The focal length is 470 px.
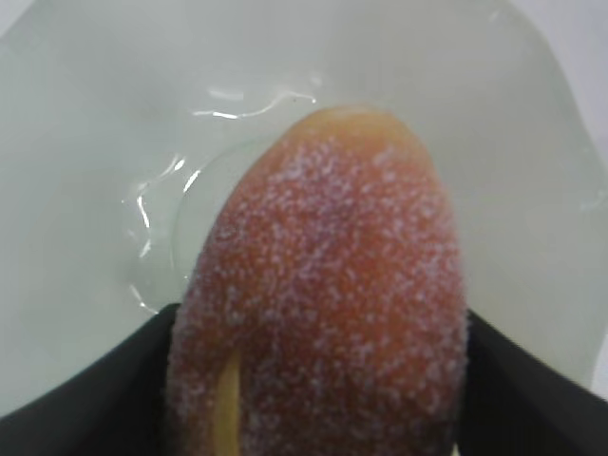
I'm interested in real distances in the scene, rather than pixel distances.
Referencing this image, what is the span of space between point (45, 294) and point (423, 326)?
0.480 ft

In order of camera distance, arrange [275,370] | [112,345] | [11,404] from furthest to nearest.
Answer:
[112,345]
[11,404]
[275,370]

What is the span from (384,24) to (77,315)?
0.514 feet

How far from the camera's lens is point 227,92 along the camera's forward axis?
19.4 centimetres

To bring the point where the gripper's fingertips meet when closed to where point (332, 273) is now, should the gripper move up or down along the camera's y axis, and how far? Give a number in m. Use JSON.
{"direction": "up", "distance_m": 0.021}

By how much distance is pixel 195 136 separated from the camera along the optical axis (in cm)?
19.6

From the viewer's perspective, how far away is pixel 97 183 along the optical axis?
0.626 feet

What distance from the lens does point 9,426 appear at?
6.8 centimetres

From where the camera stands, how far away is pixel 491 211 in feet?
0.62

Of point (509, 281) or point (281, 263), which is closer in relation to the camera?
point (281, 263)

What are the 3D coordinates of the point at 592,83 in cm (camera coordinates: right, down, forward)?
(12.0, -5.4, 19.8)

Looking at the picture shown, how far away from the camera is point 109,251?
7.56 inches

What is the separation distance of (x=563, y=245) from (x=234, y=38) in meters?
0.16

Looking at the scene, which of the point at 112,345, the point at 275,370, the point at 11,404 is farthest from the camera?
the point at 112,345

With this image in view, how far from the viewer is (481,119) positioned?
174 mm

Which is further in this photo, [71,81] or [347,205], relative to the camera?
[71,81]

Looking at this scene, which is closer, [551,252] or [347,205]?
[347,205]

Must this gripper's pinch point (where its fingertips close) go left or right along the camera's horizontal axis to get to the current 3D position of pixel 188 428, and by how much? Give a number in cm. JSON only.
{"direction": "left", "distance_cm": 2.3}

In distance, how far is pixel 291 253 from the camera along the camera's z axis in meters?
0.08

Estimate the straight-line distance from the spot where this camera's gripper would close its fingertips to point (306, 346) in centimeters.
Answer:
4.3

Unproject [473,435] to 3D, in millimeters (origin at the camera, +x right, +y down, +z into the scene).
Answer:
(35, 46, 97)

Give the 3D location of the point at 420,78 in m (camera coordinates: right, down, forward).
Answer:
(0.042, -0.049, 0.171)

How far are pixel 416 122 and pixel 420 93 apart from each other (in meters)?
0.01

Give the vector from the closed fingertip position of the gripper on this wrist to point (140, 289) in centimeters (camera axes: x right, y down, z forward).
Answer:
(-7.0, 0.0, 7.4)

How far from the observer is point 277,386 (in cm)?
8.0

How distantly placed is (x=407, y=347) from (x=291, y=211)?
31 mm
